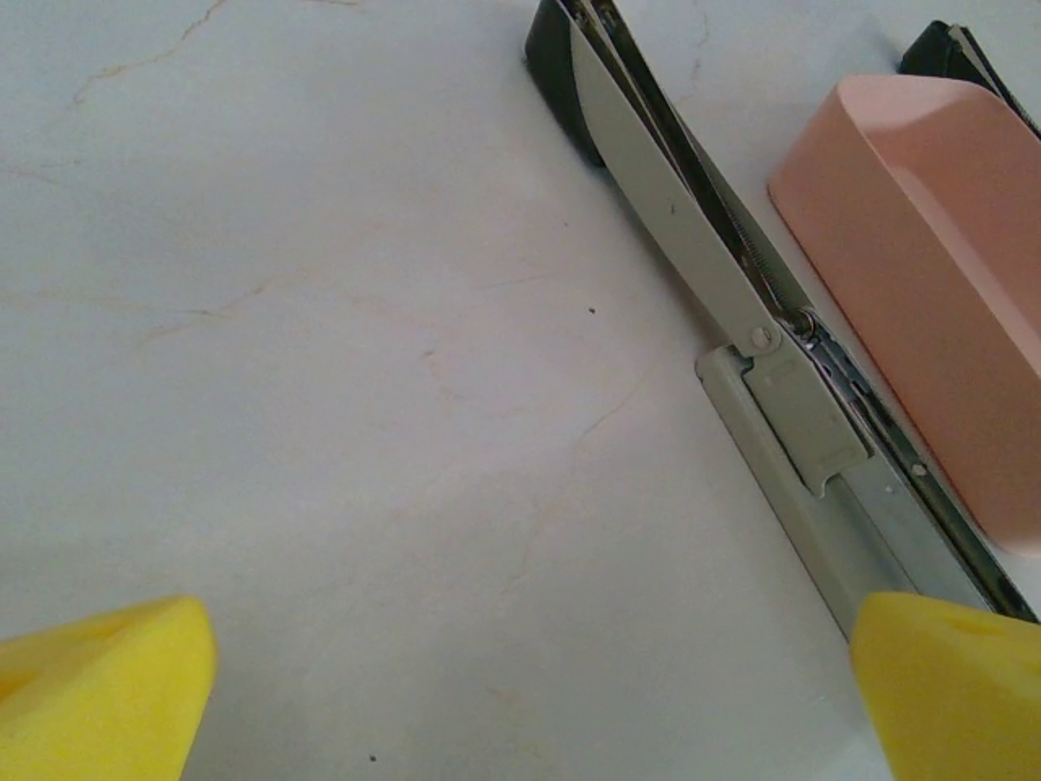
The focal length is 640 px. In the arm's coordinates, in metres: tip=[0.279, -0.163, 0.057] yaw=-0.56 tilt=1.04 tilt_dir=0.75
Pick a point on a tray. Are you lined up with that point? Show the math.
Tray: pixel (927, 244)
Spot straight below the gripper: (447, 666)
Error right in the picture ≈ 0.136 m
Error up in the picture ≈ 0.124 m
Picture right, in the arm's axes = (cos(yaw), sin(yaw)) = (cos(-0.56), sin(-0.56)) = (0.847, -0.531)
Picture up, in the arm's axes = (-sin(yaw), cos(yaw)) = (0.531, 0.847)
Move = error right × picture right + error up × picture up = 0.136 × (0.847, -0.531) + 0.124 × (0.531, 0.847) = (0.181, 0.033) m
Target = tip + move = (0.279, -0.163) + (0.181, 0.033) = (0.460, -0.130) m
Distance to move = √(0.181² + 0.033²) = 0.184 m
Lined up (within 0.02 m)? 0.184 ≥ 0.02, so no
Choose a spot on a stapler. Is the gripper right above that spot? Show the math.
Stapler: pixel (683, 212)
Spot straight below the gripper: (447, 666)
Error right in the picture ≈ 0.057 m
Error up in the picture ≈ 0.124 m
Picture right, in the arm's axes = (cos(yaw), sin(yaw)) = (cos(-0.56), sin(-0.56)) = (0.847, -0.531)
Picture up, in the arm's axes = (-sin(yaw), cos(yaw)) = (0.531, 0.847)
Move = error right × picture right + error up × picture up = 0.057 × (0.847, -0.531) + 0.124 × (0.531, 0.847) = (0.114, 0.075) m
Target = tip + move = (0.279, -0.163) + (0.114, 0.075) = (0.393, -0.088) m
Distance to move = √(0.114² + 0.075²) = 0.136 m
Lined up (within 0.02 m)? 0.136 ≥ 0.02, so no
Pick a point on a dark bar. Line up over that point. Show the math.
Dark bar: pixel (960, 49)
Spot straight below the gripper: (447, 666)
Error right in the picture ≈ 0.255 m
Error up in the picture ≈ 0.314 m
Picture right, in the arm's axes = (cos(yaw), sin(yaw)) = (cos(-0.56), sin(-0.56)) = (0.847, -0.531)
Picture up, in the arm's axes = (-sin(yaw), cos(yaw)) = (0.531, 0.847)
Move = error right × picture right + error up × picture up = 0.255 × (0.847, -0.531) + 0.314 × (0.531, 0.847) = (0.383, 0.131) m
Target = tip + move = (0.279, -0.163) + (0.383, 0.131) = (0.662, -0.032) m
Distance to move = √(0.383² + 0.131²) = 0.405 m
Lined up already (within 0.02 m)? 0.405 ≥ 0.02, so no
